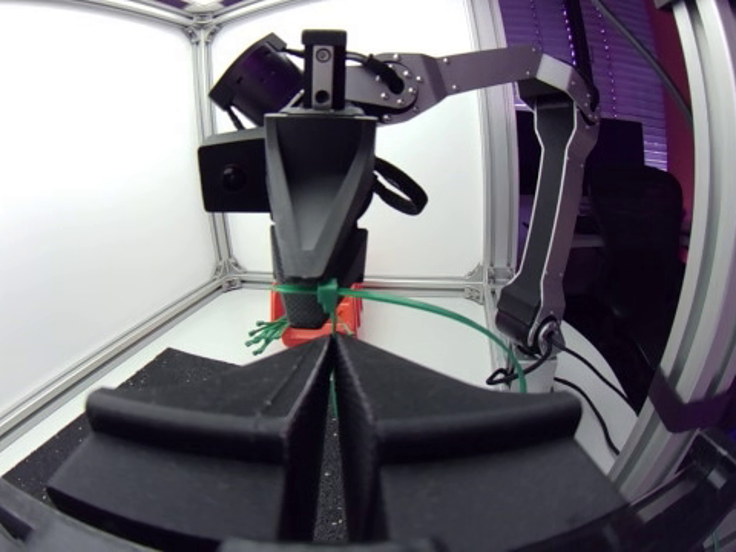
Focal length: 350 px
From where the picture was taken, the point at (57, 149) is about 40.9cm away.
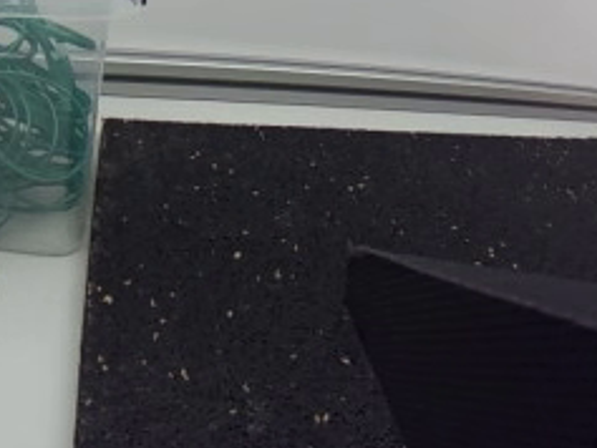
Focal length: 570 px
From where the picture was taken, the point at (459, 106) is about 66.9cm away.
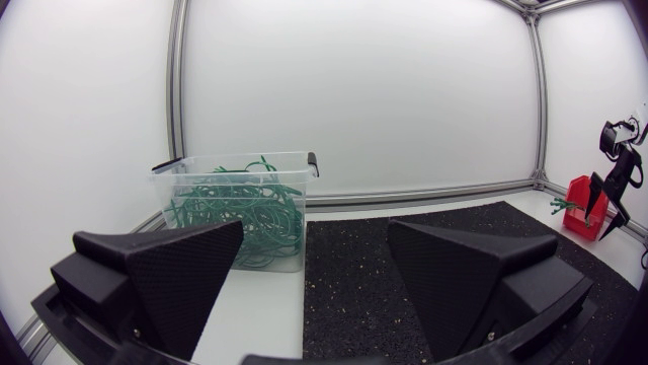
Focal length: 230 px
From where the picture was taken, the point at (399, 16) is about 53.7cm away.
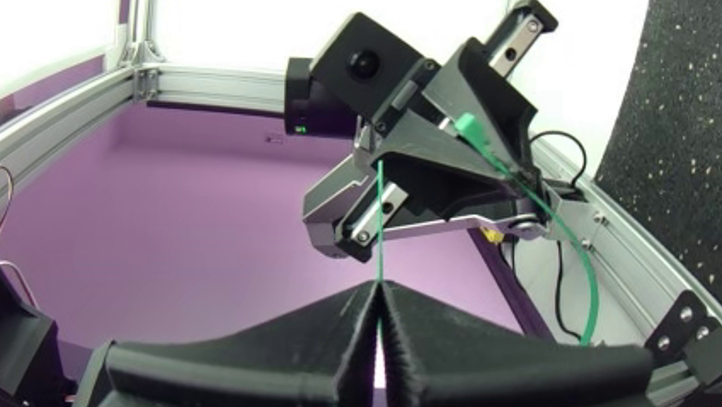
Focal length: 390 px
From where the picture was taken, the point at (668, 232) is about 32.0cm away.
